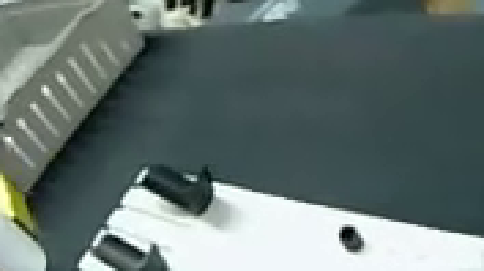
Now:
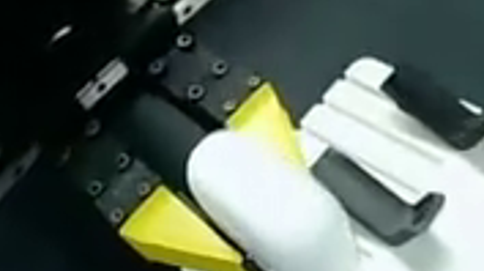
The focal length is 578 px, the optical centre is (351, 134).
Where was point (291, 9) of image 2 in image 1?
[113, 146]
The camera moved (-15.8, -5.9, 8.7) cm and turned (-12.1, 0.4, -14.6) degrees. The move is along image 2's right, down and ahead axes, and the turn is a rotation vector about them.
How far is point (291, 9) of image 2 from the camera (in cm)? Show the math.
In image 1: (113, 146)
Lens distortion: too large to triangulate
Estimated depth ≈ 38.3 cm
